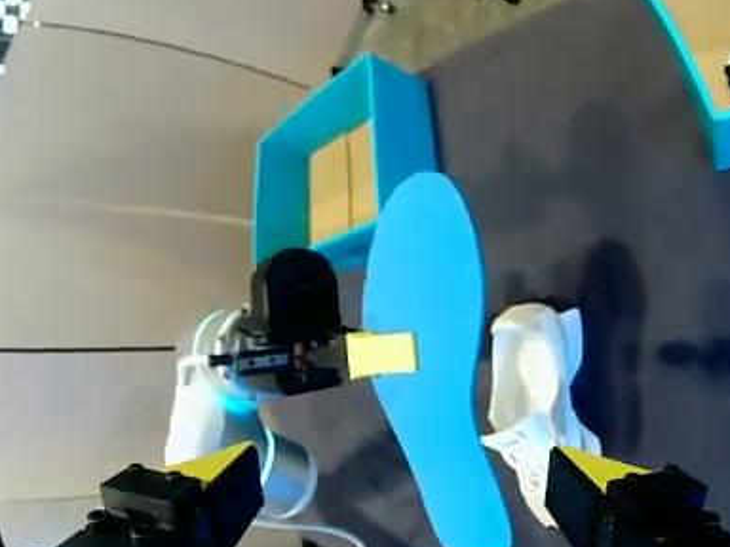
depth reading for the insole at (434, 350) ... 21.3cm
the shoe at (533, 382)-to-pixel (362, 508) depth gap ... 28.1cm
3D dist pixel (308, 82) to pixel (208, 373) ... 210.3cm
